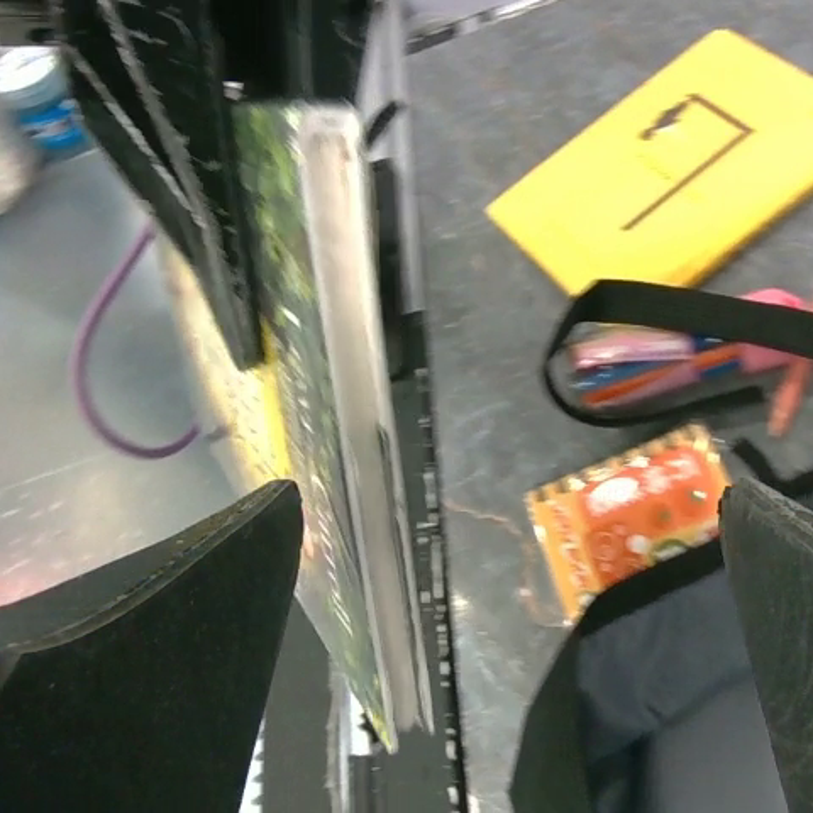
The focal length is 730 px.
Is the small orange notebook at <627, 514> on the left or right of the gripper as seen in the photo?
Pretty sure it's right.
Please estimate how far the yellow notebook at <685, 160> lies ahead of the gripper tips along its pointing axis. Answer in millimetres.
350mm along the approach axis.
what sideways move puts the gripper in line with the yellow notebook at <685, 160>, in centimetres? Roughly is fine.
That's 11cm right.
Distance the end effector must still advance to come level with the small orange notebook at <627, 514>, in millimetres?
124mm ahead.
